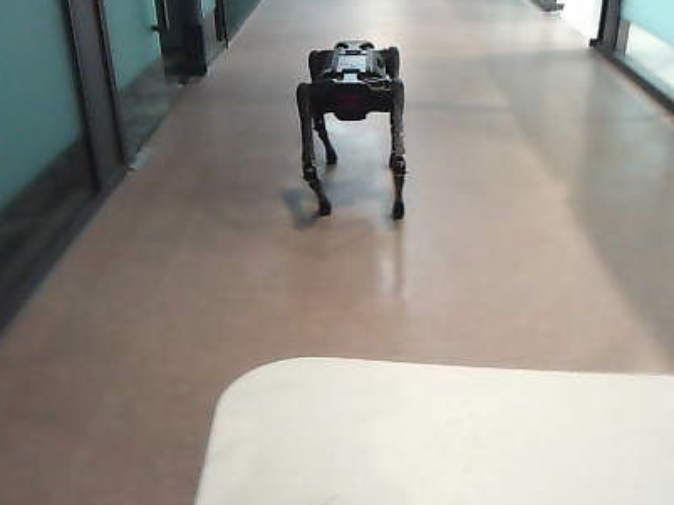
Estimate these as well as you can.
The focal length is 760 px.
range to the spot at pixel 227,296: 180cm.
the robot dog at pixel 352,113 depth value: 206cm.
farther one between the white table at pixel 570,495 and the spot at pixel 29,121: The spot at pixel 29,121.
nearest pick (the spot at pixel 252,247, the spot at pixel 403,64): The spot at pixel 252,247.
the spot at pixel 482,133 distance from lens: 276cm.
